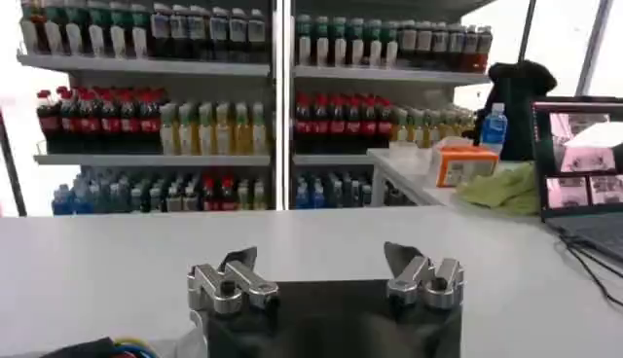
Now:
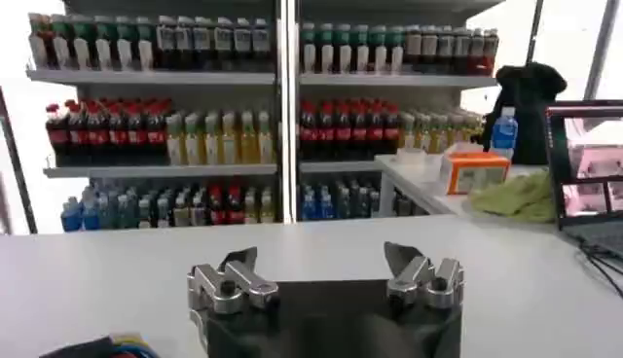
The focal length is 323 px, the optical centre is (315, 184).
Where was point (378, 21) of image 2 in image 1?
[373, 15]
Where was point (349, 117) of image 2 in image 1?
[343, 110]
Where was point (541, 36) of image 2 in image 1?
[533, 34]
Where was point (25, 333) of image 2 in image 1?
[20, 309]
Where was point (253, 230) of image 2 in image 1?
[247, 221]
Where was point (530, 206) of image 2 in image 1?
[515, 199]
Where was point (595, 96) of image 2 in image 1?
[584, 96]
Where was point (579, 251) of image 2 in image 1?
[559, 241]
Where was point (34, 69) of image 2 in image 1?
[25, 54]
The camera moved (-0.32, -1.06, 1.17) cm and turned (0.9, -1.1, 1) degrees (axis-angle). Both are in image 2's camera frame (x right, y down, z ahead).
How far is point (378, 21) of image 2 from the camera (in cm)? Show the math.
Same point in image 1: (373, 15)
Lens distortion: small
Corrected for the turn = (373, 15) rotated by (-0.9, 1.1, -1) degrees = (376, 20)
Disparity in x = 376 - 378 = -2 px, too small to triangulate
Depth: about 156.8 cm
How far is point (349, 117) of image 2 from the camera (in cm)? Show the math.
Same point in image 1: (343, 110)
Lens distortion: small
Corrected for the turn = (343, 110) rotated by (-0.9, 1.1, -1) degrees = (348, 115)
Disparity in y = 115 - 117 = -2 px, too small to triangulate
Depth: about 136.0 cm
